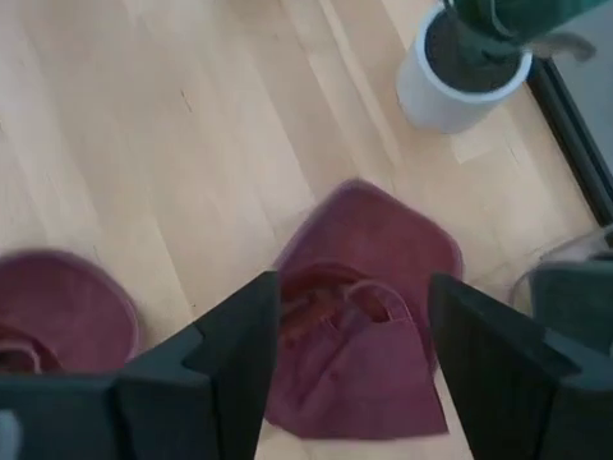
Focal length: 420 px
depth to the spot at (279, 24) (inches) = 16
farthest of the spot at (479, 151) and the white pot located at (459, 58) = spot at (479, 151)
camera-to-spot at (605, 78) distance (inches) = 52
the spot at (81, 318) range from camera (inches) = 14
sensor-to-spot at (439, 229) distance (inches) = 15
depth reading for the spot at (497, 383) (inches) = 3
